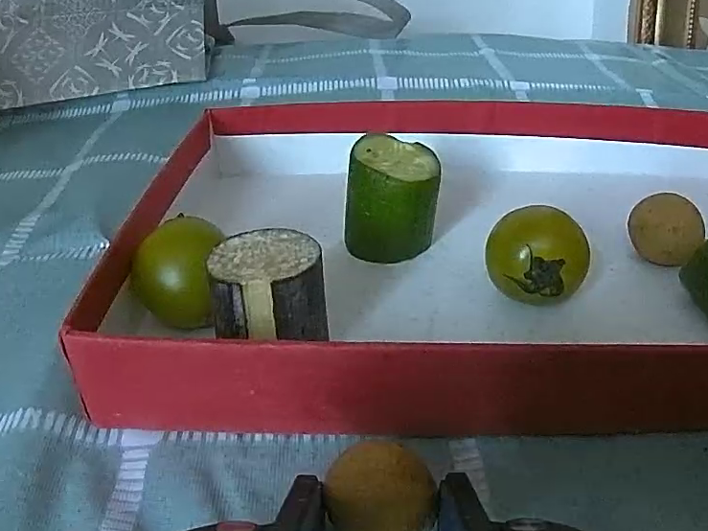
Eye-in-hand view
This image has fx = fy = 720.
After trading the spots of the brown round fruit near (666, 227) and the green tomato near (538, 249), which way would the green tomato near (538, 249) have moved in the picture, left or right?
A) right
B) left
A)
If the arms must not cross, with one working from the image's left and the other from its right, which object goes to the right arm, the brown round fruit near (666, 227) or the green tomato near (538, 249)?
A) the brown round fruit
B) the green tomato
A)
